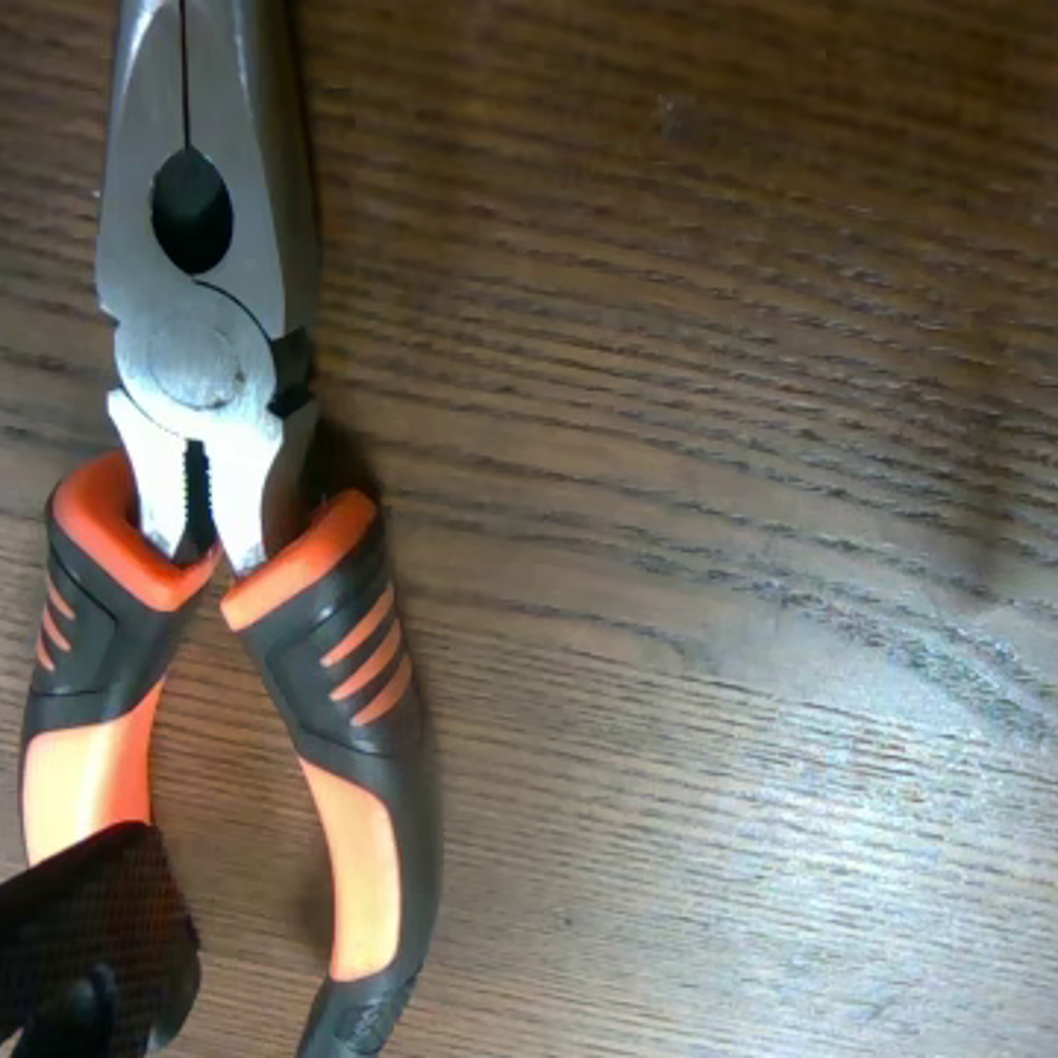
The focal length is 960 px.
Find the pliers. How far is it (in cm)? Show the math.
Pixel: (210, 233)
Edge pixels: (48, 527), (383, 527)
Apparent size = 383 - 48 = 335 px
Physical size ~ 3.4 cm
Depth = focal length * physical size / apparent size = 960 * 3.4 / 335 = 9.7 cm
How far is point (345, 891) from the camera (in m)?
0.12
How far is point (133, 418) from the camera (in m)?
0.10
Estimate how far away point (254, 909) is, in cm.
14.7
